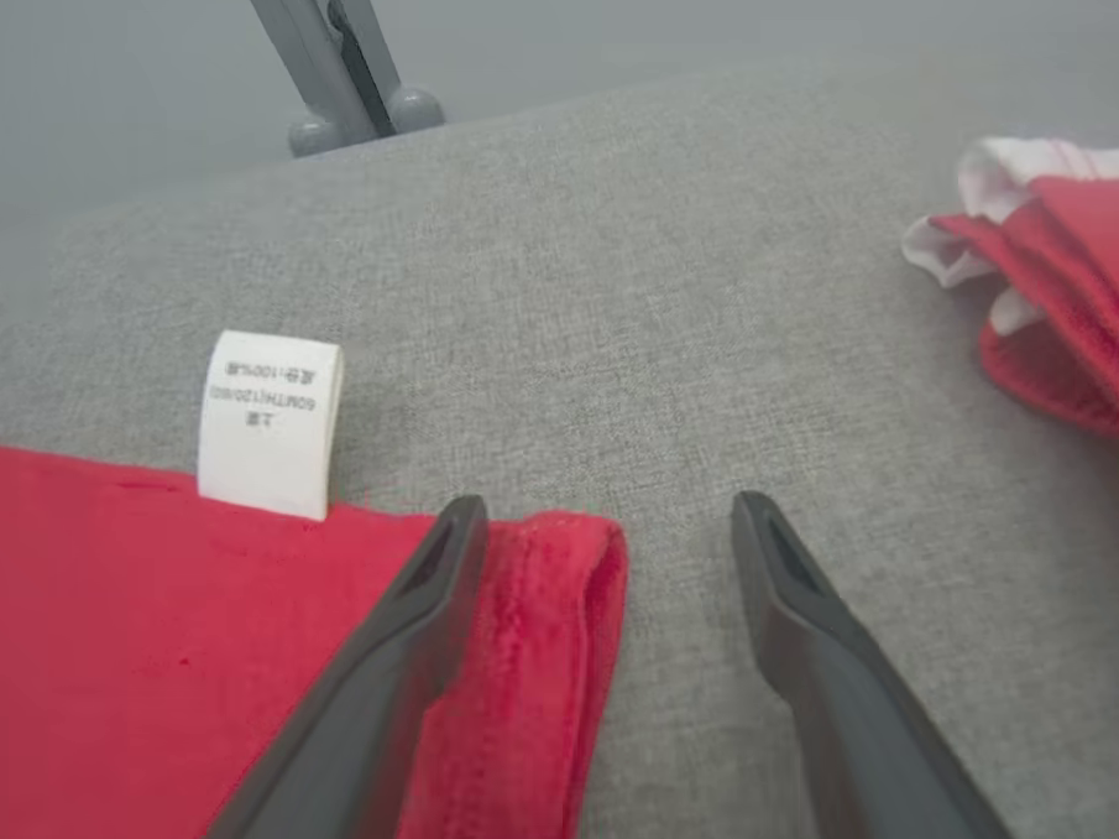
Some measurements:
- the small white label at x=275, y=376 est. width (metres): 0.03
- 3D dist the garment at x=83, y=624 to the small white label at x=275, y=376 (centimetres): 6
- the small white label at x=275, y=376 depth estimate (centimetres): 12
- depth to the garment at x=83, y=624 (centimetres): 11
